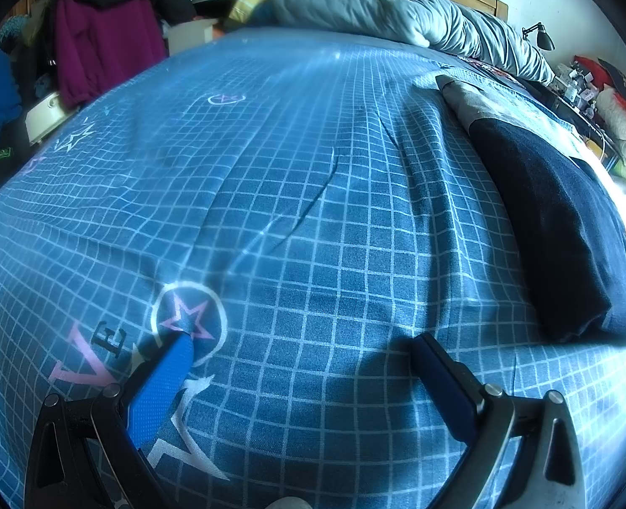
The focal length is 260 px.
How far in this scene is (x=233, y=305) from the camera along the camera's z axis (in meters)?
0.117

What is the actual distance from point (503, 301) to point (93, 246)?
25.7 cm

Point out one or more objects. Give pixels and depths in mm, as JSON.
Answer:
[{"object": "grey-and-white cloth", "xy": [474, 103], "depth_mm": 226}]

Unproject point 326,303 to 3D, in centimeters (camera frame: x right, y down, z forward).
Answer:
(0.6, 2.3, 11.9)

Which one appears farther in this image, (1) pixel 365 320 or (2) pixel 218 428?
(1) pixel 365 320

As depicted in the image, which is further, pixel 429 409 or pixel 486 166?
pixel 486 166

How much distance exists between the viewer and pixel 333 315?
0.117 m

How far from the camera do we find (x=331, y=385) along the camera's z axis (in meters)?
0.099

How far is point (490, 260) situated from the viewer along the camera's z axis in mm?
134

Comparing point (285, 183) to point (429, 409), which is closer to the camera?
point (429, 409)

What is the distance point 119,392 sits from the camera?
58 mm

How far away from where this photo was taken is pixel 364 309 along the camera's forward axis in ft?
0.389

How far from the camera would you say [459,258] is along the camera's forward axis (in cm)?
12.9

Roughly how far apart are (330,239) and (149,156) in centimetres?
17.5

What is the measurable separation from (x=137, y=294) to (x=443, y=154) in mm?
242

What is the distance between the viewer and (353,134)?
0.201 meters

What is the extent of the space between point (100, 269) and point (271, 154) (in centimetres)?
14.3

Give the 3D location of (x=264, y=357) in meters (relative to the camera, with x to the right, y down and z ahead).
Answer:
(-0.020, 0.044, 0.104)
